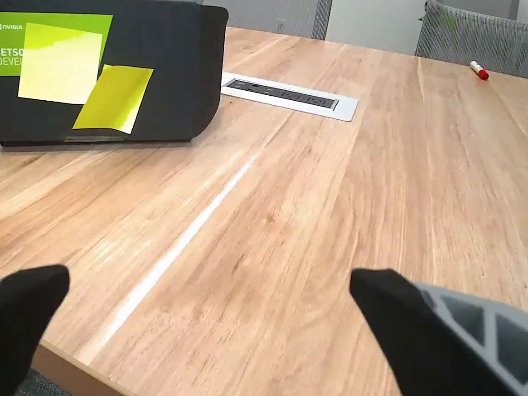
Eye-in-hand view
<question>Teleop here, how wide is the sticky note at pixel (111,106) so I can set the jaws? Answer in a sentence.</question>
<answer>The sticky note at pixel (111,106) is approximately 5.3 cm in width.</answer>
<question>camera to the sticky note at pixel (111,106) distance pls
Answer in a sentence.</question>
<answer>The sticky note at pixel (111,106) is at a depth of 46.9 cm.</answer>
